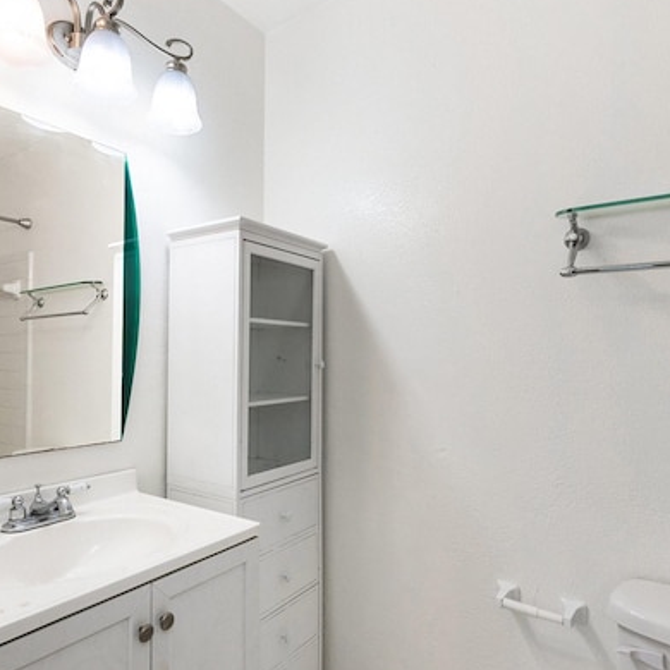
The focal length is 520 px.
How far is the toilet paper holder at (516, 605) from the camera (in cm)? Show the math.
Opposite edges: (495, 592), (587, 616)
Actual size ~ 23.6 cm
Size in pixels = sqrt((587 - 495)**2 + (616 - 592)**2) = 95 px
Depth = focal length * actual size / size in pixels = 520 * 23.6 / 95 = 129.2 cm
